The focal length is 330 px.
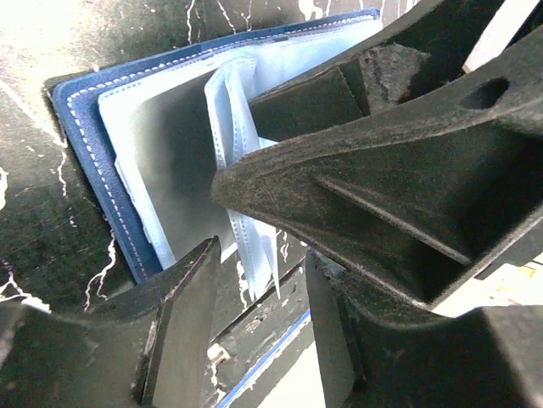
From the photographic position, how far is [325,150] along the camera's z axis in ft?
0.296

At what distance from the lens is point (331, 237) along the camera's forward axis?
0.108 meters

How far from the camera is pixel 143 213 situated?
132 mm

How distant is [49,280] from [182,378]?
0.213 feet

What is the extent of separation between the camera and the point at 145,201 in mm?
131

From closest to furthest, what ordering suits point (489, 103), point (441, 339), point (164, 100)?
point (441, 339) < point (489, 103) < point (164, 100)

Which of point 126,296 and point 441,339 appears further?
point 126,296

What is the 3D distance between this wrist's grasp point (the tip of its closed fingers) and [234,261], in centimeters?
5.1

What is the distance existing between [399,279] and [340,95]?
75mm

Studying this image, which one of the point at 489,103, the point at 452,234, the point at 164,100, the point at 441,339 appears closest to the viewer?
the point at 441,339

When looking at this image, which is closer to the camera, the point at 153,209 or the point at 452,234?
the point at 452,234

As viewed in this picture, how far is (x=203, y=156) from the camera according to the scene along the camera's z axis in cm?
14.4

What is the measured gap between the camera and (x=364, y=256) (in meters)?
0.107

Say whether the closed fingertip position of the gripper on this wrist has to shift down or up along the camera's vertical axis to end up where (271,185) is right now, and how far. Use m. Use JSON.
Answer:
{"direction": "up", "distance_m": 0.025}

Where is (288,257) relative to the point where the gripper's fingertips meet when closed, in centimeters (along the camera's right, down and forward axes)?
(1.8, 1.8, 9.2)

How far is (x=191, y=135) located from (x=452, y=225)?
99 millimetres

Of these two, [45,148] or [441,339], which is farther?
[45,148]

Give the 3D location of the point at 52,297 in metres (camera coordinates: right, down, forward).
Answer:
(-0.078, 0.033, 0.120)

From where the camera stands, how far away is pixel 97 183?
0.381ft

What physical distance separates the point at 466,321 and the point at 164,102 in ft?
0.379

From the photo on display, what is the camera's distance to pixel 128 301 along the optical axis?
0.080 m

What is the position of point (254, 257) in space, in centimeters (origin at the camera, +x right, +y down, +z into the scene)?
(-0.4, 2.1, 13.6)

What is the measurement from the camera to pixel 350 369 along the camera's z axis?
0.069 meters

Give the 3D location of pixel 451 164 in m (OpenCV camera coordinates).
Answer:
(0.049, -0.011, 0.087)

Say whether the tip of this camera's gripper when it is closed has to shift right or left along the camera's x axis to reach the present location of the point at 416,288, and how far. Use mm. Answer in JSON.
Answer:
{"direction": "right", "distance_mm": 49}

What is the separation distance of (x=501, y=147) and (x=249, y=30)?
0.111 metres
